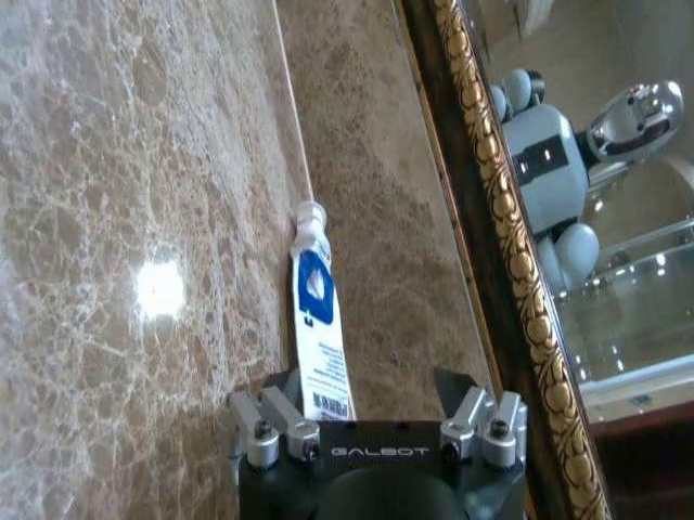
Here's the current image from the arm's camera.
Query: what depth is the tube located at x=322, y=332 at
Answer in centimetres. A rough figure will do. Tell me briefly.
Result: Maybe 26 centimetres.
Query: Say the depth of the spot at x=331, y=66. Answer in centimetres. A rough figure will do. Tell me briefly.
Result: I'd say 37 centimetres.
Query: Report the depth value at the spot at x=256, y=183. Answer in centimetres. A rough figure will do. Tell me briefly.
Result: I'd say 26 centimetres.
Query: What is the distance between the camera and the spot at x=367, y=247? Answer in centimetres. A rough figure will do. Tell me briefly.
Result: Approximately 34 centimetres.
Query: How far are the tube located at x=322, y=332 and the spot at x=180, y=144 from each other? Answer in centimetres. A rough figure will do. Tell me briefly.
Result: Roughly 13 centimetres in a straight line.
Query: Would the spot at x=180, y=144 be farther from the viewpoint than the spot at x=123, y=403? True or false?
Result: True
Query: Depth to the spot at x=280, y=276, please. Answer in centimetres. A rough figure will do. Tell me briefly.
Result: I'd say 27 centimetres.
Query: Range to the spot at x=489, y=337? Answer in centimetres. A rough figure will do. Tell me briefly.
Result: Close to 30 centimetres.
